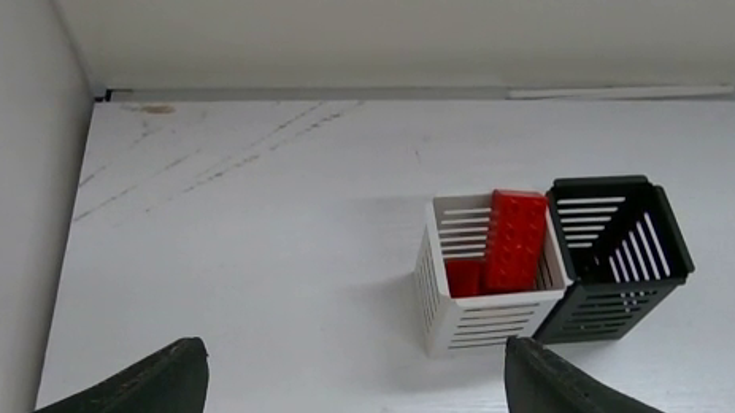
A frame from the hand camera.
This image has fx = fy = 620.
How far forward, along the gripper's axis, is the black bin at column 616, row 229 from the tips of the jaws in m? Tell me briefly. The black bin at column 616, row 229: 0.248 meters.
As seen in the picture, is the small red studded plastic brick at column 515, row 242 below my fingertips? No.
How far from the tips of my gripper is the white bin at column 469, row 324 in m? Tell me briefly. My estimate: 0.278 meters.
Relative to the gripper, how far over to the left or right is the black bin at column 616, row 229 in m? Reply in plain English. Roughly 0.191 meters right for the black bin at column 616, row 229.
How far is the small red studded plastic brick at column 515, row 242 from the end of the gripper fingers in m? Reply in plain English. About 0.280 meters from the small red studded plastic brick at column 515, row 242.
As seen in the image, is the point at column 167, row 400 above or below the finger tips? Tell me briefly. The point at column 167, row 400 appears below the finger tips in the image.
